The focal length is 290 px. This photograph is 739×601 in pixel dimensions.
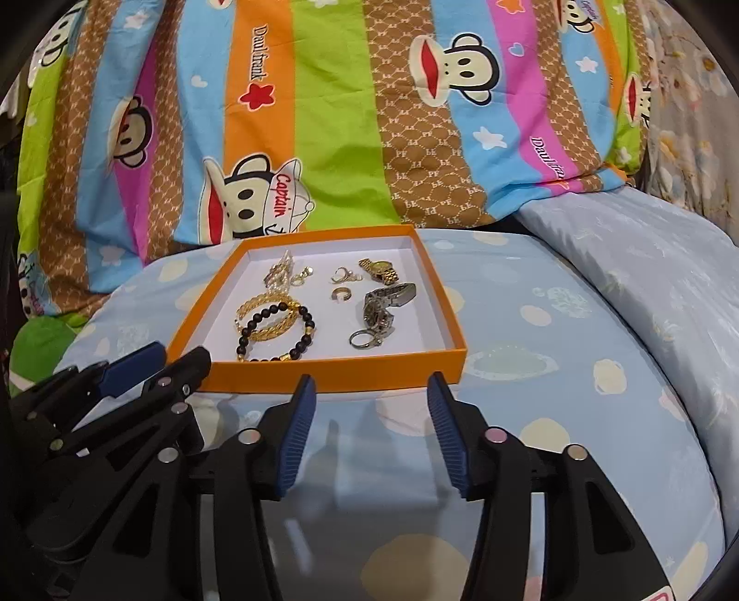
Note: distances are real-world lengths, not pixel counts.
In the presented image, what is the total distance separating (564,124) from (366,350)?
2.178 feet

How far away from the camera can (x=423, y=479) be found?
5.10 inches

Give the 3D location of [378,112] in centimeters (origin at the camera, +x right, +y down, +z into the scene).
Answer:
(1.3, -34.6, 41.3)

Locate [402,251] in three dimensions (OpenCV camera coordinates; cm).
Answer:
(3.6, -7.0, 32.7)

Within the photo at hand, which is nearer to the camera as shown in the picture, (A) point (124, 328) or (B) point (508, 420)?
(B) point (508, 420)

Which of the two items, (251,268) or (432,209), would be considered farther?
(432,209)

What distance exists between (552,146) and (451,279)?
0.457 meters

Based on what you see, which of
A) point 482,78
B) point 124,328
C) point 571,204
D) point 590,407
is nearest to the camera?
point 590,407

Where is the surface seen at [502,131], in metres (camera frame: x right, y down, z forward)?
(0.250, -0.343, 0.426)

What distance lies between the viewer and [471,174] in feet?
1.334

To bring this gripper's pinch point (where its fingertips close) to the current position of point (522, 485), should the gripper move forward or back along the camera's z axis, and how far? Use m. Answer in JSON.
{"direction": "back", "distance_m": 0.075}

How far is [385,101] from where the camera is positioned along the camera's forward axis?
41.0 centimetres

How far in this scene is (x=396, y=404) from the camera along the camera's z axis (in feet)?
0.554

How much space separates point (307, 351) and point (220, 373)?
0.226ft

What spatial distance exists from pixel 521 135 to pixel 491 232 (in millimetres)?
267

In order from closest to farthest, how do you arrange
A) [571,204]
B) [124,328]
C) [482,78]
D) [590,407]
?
1. [590,407]
2. [124,328]
3. [571,204]
4. [482,78]

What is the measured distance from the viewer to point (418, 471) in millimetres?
133

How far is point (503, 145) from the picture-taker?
0.421 m

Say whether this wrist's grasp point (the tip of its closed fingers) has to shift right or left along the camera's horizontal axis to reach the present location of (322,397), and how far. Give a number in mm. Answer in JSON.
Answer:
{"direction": "left", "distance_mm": 32}

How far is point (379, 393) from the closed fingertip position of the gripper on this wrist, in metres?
0.048

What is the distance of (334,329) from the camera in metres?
0.230

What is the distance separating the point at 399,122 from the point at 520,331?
16.16 inches

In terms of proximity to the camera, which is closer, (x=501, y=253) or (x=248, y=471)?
(x=248, y=471)

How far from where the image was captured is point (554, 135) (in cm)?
43.6

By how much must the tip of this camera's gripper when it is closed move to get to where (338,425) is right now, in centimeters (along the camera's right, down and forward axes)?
(-2.0, 3.0, 2.9)

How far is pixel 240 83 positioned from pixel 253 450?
594 millimetres

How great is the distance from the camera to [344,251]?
1.090ft
